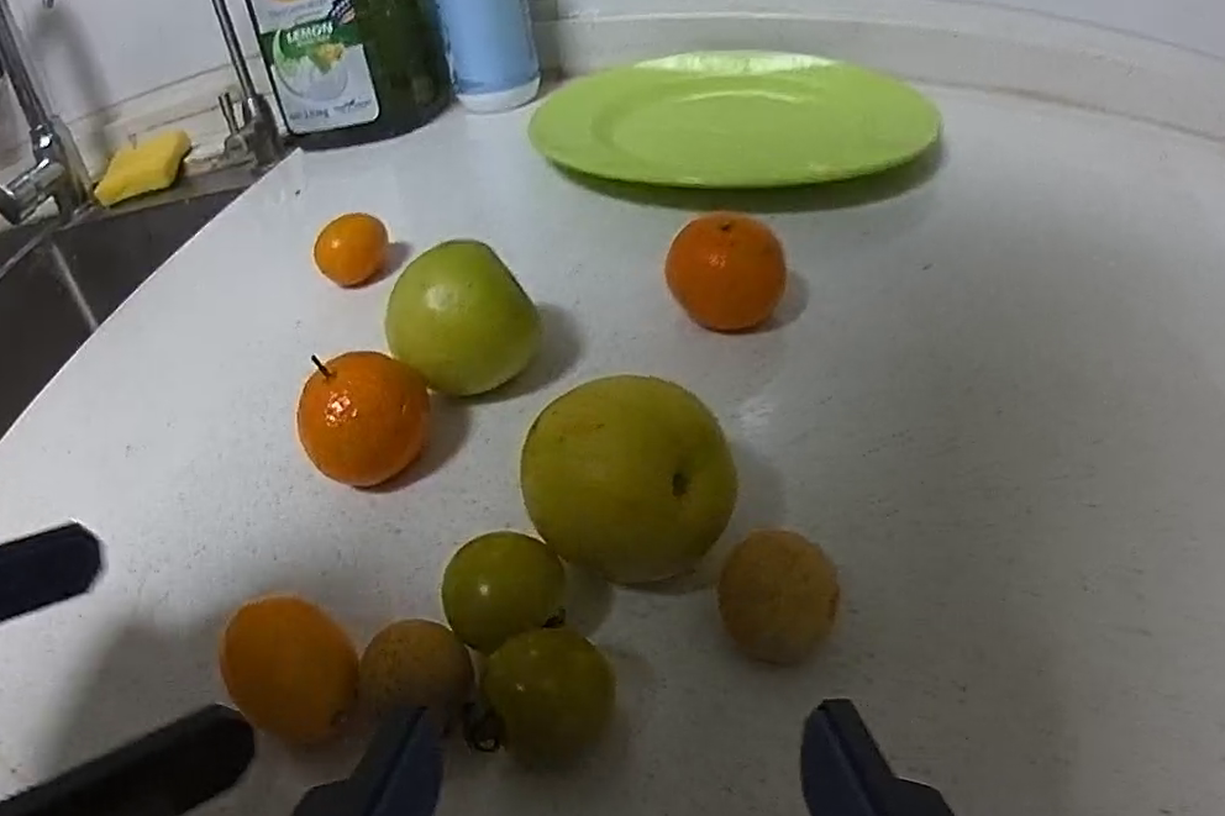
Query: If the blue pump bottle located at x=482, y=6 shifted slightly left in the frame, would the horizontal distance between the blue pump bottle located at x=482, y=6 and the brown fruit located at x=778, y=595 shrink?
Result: no
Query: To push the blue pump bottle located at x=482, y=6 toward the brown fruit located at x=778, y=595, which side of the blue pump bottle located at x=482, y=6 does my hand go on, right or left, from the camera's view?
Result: left
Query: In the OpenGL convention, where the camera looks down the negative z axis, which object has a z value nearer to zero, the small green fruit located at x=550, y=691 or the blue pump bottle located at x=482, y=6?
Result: the small green fruit
